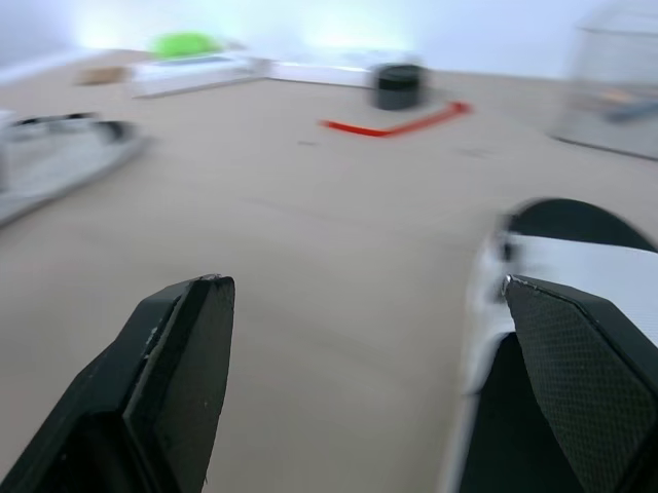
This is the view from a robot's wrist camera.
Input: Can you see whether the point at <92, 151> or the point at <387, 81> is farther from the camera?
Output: point at <387, 81>
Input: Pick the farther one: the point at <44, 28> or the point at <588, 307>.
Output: point at <44, 28>
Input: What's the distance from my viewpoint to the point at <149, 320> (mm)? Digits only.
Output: 68
